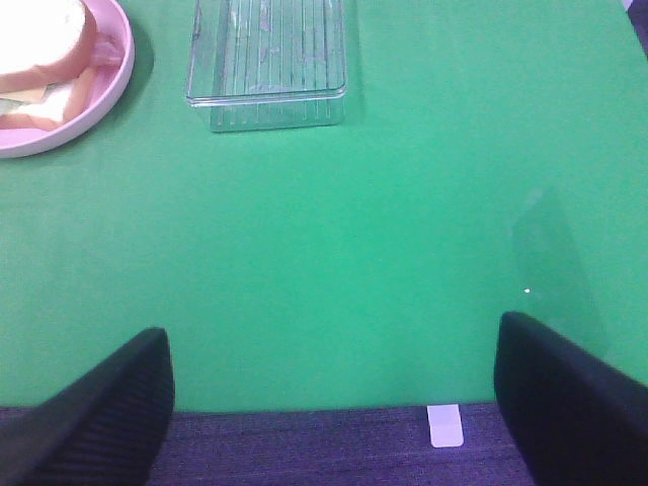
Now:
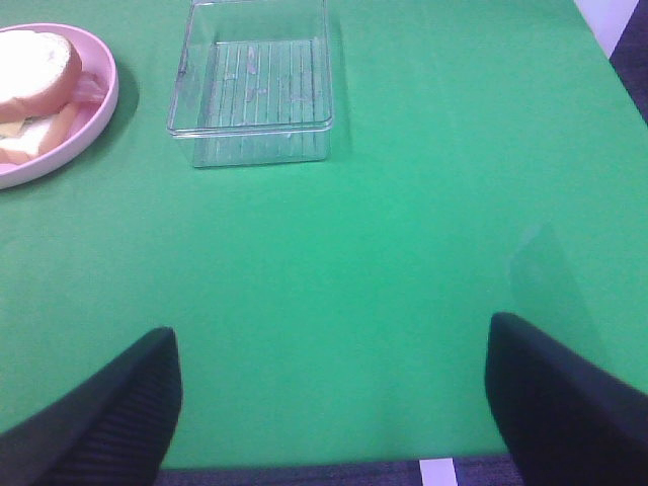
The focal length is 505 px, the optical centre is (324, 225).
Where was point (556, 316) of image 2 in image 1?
[554, 278]
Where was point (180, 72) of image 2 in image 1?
[195, 35]
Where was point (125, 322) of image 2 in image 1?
[156, 283]
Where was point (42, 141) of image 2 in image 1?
[65, 107]
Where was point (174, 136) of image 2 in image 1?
[192, 104]
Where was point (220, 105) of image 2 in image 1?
[234, 66]
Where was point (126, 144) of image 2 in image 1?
[144, 108]
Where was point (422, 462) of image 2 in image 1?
[425, 408]
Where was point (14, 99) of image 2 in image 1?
[36, 67]
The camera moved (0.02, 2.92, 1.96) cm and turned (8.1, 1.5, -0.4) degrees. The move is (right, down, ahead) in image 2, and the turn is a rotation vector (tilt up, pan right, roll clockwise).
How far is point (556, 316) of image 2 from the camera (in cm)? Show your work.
Match in image 1: (554, 278)
Lens distortion: small
With the camera's turn undone = (554, 278) rotated by (-8.1, -1.5, 0.4) degrees = (543, 352)
Shift in y = 352 - 316 = 36 px
Pixels from centre = 352 - 225 = 127 px
Depth = (focal length · move down - pixels from centre · move ahead) / shift = (505 · 2.92 - 127 · 1.96) / 36 = (1474.6 - 248.92) / 36 = 1225.68 / 36 = 34.0 cm
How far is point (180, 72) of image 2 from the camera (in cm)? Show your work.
Match in image 1: (195, 35)
Lens distortion: small
With the camera's turn undone = (195, 35) rotated by (-8.1, -1.5, 0.4) degrees = (188, 111)
Shift in y = 111 - 72 = 39 px
Pixels from centre = 111 - 225 = -114 px
Depth = (focal length · move down - pixels from centre · move ahead) / shift = (505 · 2.92 - (-114) · 1.96) / 39 = (1474.6 - (-223.44)) / 39 = 1698.04 / 39 = 43.5 cm
